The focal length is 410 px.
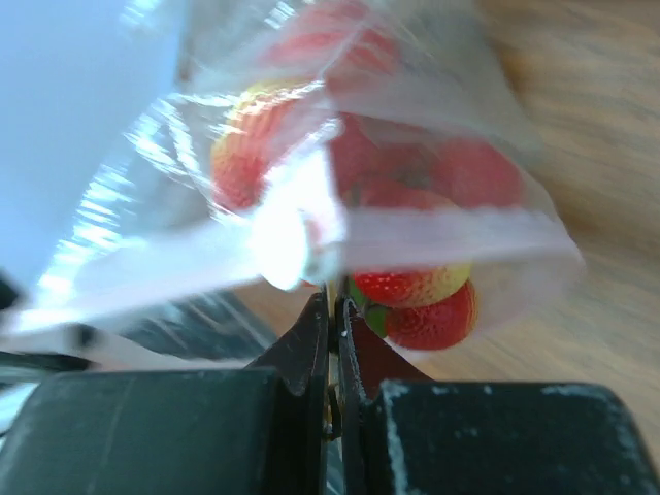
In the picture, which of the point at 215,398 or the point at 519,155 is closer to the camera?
the point at 215,398

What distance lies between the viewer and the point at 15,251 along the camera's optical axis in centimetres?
59.7

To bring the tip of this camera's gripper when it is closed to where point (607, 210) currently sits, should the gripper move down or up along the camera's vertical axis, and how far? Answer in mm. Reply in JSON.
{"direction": "up", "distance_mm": 46}

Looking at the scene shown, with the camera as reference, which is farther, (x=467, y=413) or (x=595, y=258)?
(x=595, y=258)

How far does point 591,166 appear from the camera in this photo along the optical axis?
26.9 cm

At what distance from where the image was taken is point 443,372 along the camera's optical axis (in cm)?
35.3

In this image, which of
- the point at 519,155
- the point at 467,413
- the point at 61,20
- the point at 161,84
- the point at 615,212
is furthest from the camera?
the point at 161,84

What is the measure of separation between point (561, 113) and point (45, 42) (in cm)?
60.2

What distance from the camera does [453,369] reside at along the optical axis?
34.7 cm

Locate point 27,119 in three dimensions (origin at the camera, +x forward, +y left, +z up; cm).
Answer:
(53.5, 41.5, 18.0)

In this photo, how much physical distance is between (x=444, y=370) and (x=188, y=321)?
1.250 feet

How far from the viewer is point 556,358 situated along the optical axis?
0.292m

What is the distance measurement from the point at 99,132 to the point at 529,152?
0.593 metres

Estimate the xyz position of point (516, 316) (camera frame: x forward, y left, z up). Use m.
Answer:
(0.308, -0.136, -0.047)

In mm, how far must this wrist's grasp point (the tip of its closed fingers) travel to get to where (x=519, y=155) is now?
221

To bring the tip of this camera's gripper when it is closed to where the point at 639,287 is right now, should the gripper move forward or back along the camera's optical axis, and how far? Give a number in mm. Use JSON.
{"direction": "forward", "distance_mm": 107}

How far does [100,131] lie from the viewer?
23.65 inches

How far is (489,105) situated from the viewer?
0.297 m

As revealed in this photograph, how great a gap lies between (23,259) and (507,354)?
682 millimetres

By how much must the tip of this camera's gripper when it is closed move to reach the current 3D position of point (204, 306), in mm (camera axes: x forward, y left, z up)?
(437, 192, -59)

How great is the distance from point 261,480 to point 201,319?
1.909ft

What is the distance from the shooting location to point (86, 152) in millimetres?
600

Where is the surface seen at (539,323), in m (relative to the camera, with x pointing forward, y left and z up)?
(0.298, -0.149, -0.051)

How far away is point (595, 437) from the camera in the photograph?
0.099 feet

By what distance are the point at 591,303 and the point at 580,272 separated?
0.073 feet

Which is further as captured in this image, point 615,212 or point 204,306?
point 204,306

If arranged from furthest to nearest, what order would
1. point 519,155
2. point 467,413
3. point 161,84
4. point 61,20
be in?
1. point 161,84
2. point 61,20
3. point 519,155
4. point 467,413
